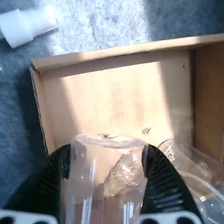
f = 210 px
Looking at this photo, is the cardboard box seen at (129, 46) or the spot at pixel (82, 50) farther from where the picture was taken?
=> the spot at pixel (82, 50)
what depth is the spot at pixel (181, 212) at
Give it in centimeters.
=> 7.8 cm
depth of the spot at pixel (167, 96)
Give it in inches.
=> 8.2 in
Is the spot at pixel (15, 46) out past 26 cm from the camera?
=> no
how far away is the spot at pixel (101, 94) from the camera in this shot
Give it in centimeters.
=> 18.9 cm
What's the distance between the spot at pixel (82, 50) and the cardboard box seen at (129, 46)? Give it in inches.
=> 1.9 in
